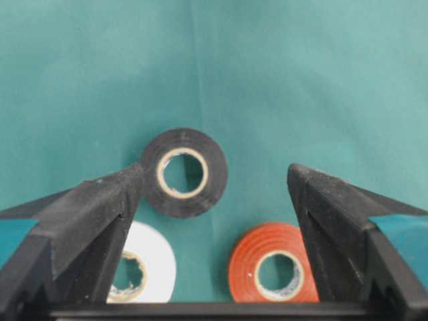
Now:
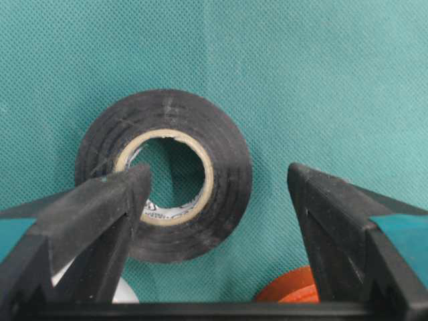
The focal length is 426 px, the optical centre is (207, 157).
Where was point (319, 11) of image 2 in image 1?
[261, 83]
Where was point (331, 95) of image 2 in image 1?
[271, 127]
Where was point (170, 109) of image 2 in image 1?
[184, 137]
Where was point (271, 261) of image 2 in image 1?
[244, 220]
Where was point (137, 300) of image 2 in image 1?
[170, 242]
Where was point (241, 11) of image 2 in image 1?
[220, 85]
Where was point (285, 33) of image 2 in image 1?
[243, 95]
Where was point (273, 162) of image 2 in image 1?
[241, 164]
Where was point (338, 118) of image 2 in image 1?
[275, 139]
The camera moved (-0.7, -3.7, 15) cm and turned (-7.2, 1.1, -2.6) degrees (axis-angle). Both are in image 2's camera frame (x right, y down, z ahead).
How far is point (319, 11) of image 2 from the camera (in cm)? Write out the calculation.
In image 1: (261, 83)
Lens distortion: small
Corrected for the turn = (261, 83) rotated by (7.2, -1.1, 2.6) degrees = (259, 29)
Shift in x = 259 - 319 = -60 px
Pixels from centre = 259 - 207 = 52 px
Depth = (focal length * move right - pixels from centre * move ahead) / shift = (426 * (-0.7) - 52 * 15) / (-60) = (-298.2 - 780) / (-60) = -1078.2 / (-60) = 18.0 cm
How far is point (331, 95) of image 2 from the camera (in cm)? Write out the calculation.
In image 1: (271, 127)
Lens distortion: small
Corrected for the turn = (271, 127) rotated by (7.2, -1.1, 2.6) degrees = (266, 75)
Shift in x = 266 - 331 = -65 px
Pixels from centre = 266 - 207 = 59 px
Depth = (focal length * move right - pixels from centre * move ahead) / shift = (426 * (-0.7) - 59 * 15) / (-65) = (-298.2 - 885) / (-65) = -1183.2 / (-65) = 18.2 cm
